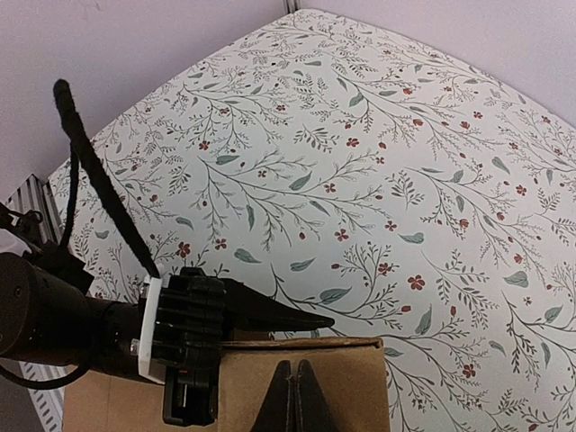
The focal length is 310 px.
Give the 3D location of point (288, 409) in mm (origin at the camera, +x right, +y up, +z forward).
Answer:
(0, -50, 68)

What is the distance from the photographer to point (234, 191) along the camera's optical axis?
0.371 metres

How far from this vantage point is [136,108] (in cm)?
51.2

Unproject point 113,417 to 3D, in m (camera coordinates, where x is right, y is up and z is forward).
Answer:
(-0.178, -0.206, 0.229)

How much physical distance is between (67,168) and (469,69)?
2.486ft

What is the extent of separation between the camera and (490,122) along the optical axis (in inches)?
15.00

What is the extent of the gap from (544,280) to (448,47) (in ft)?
1.484

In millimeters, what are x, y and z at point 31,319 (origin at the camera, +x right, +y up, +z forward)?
(-123, -50, 104)

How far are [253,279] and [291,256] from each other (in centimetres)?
4.6

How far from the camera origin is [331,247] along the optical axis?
316 mm

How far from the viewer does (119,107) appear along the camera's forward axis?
54.4cm

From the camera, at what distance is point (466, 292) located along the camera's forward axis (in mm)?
268

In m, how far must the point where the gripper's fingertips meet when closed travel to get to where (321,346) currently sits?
0.014

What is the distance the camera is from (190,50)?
0.583 metres

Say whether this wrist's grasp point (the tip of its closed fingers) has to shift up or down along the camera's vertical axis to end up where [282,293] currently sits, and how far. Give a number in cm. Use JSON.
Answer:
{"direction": "down", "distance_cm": 2.6}

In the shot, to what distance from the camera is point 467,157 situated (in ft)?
1.158

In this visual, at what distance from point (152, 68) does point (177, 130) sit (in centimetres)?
22.2

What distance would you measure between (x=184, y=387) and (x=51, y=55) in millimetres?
572

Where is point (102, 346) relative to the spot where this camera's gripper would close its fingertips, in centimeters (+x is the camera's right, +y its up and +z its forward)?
(-12.2, -3.3, 6.7)

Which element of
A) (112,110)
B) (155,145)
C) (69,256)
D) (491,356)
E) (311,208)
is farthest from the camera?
(112,110)

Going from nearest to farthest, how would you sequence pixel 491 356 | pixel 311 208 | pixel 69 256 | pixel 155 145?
pixel 69 256, pixel 491 356, pixel 311 208, pixel 155 145

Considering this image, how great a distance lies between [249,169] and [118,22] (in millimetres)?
406

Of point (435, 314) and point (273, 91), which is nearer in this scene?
point (435, 314)

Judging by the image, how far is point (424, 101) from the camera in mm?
417

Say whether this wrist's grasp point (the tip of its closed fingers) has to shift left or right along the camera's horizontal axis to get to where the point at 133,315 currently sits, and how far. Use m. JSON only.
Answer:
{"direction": "left", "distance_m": 0.104}

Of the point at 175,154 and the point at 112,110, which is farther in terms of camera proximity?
the point at 112,110

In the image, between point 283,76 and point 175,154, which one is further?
point 283,76
